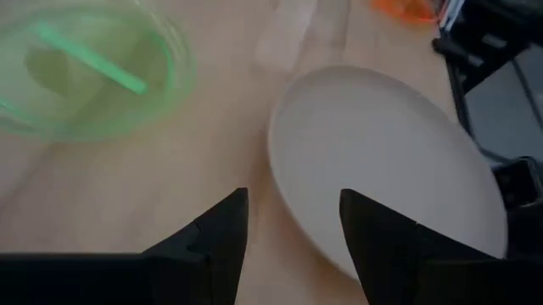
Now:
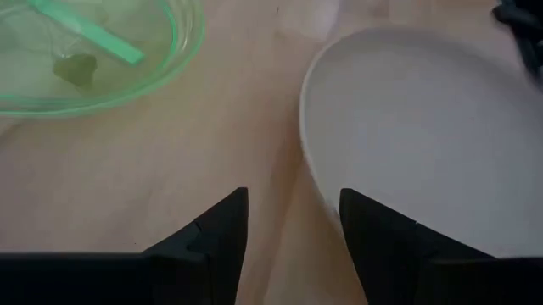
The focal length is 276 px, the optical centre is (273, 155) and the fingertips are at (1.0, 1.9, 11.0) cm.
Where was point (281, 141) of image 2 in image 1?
[253, 158]
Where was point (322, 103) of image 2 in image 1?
[286, 127]
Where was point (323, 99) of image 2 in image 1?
[287, 123]
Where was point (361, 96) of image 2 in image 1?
[317, 119]
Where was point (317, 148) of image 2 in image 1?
[281, 165]
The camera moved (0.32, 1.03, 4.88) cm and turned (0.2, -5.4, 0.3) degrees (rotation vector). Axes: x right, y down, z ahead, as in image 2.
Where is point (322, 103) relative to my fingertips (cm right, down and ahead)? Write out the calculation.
Match in image 1: (286, 127)
Lens distortion: small
Corrected for the turn = (286, 127) rotated by (-0.2, 5.4, -0.3) degrees = (312, 128)
Parallax in y = 128 - 103 = 25 px
Pixels from centre = 128 - 155 = -27 px
Depth = (focal length * move down - pixels from centre * move ahead) / parallax = (276 * 1.03 - (-27) * 4.88) / 25 = (284.28 - (-131.76)) / 25 = 416.04 / 25 = 16.6 cm
Right of the camera = (x - centre x) * depth / focal length = (322 - 273) * 16.6 / 276 = 2.9 cm
Down from the camera = (y - centre y) * depth / focal length = (103 - 155) * 16.6 / 276 = -3.1 cm
From the fingertips = (right, down, depth) - fingertips = (2.9, -3.1, 16.6) - (1.0, 1.9, 11.0) = (1.9, -5.0, 5.6) cm
Between the fingers? no
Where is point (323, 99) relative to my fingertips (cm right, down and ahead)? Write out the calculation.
Match in image 1: (287, 123)
Lens distortion: small
Corrected for the turn = (287, 123) rotated by (-0.2, 5.4, -0.3) degrees = (313, 124)
Parallax in y = 124 - 99 = 25 px
Pixels from centre = 124 - 155 = -31 px
Depth = (focal length * move down - pixels from centre * move ahead) / parallax = (276 * 1.03 - (-31) * 4.88) / 25 = (284.28 - (-151.28)) / 25 = 435.56 / 25 = 17.4 cm
Right of the camera = (x - centre x) * depth / focal length = (323 - 273) * 17.4 / 276 = 3.2 cm
Down from the camera = (y - centre y) * depth / focal length = (99 - 155) * 17.4 / 276 = -3.5 cm
From the fingertips = (right, down, depth) - fingertips = (3.2, -3.5, 17.4) - (1.0, 1.9, 11.0) = (2.2, -5.4, 6.4) cm
Between the fingers? no
